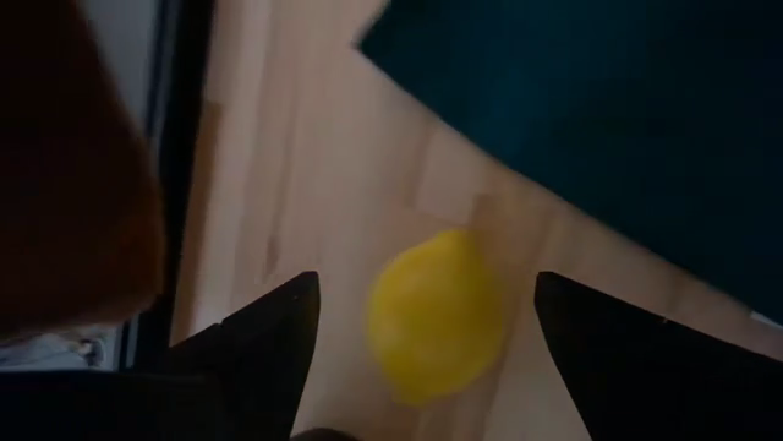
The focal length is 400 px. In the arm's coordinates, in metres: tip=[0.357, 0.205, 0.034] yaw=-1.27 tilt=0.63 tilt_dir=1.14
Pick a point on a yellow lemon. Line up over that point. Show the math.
Yellow lemon: pixel (436, 311)
Going straight down, the gripper lands at: (441, 291)
Offset right in the picture ~ -0.002 m
Offset up in the picture ~ -0.007 m
Picture right, in the arm's axes = (cos(yaw), sin(yaw)) = (cos(-1.27), sin(-1.27)) = (0.296, -0.955)
Picture up, in the arm's axes = (-sin(yaw), cos(yaw)) = (0.955, 0.296)
Move = offset right * picture right + offset up * picture up = -0.002 * (0.296, -0.955) + (-0.007) * (0.955, 0.296) = (-0.007, 0.000) m
New position = tip + move = (0.357, 0.205) + (-0.007, 0.000) = (0.350, 0.205) m
Distance to move = sqrt((-0.007)**2 + 0.000**2) = 0.007 m
Lined up before the move (within 0.02 m)? 0.007 < 0.02, so yes
